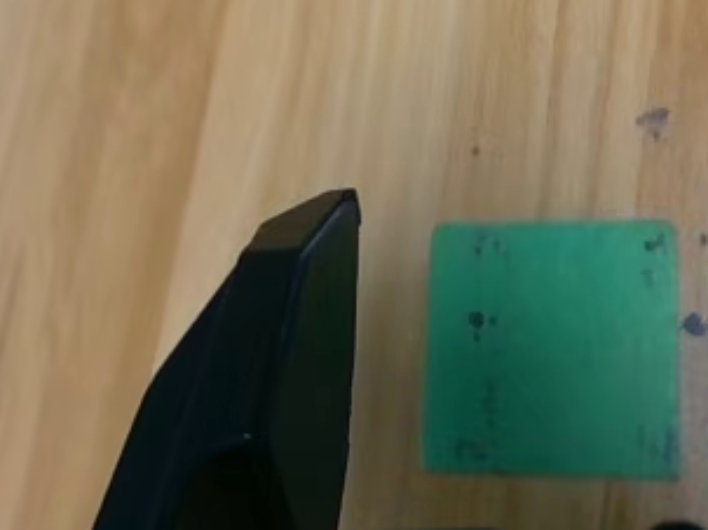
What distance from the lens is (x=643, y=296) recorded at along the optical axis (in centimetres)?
14.5

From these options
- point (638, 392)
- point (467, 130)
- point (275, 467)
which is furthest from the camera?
point (467, 130)

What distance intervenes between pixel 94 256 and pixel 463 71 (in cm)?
9.6

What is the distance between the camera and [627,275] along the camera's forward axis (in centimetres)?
14.6

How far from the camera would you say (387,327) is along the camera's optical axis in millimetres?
202

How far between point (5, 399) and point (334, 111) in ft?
0.324

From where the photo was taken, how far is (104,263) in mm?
227

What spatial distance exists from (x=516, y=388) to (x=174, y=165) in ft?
0.366

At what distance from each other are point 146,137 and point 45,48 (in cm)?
4.1

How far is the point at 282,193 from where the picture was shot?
21.6cm

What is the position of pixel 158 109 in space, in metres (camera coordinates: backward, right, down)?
(-0.231, -0.047, -0.038)

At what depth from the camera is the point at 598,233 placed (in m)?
0.149

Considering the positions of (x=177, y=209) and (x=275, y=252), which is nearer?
(x=275, y=252)

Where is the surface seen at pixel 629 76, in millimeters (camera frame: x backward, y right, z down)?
(-194, 60, -41)

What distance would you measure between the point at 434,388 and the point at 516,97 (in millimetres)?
78

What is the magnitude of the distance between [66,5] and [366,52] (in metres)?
0.084

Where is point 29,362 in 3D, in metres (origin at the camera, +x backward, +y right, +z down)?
(-0.228, -0.073, 0.021)

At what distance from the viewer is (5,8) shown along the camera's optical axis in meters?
0.252

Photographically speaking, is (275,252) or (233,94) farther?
(233,94)

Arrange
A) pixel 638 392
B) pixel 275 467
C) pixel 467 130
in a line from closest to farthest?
pixel 275 467 < pixel 638 392 < pixel 467 130

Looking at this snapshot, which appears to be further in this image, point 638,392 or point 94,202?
point 94,202

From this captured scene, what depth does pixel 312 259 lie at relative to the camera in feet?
0.337

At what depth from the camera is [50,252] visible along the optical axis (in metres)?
0.233
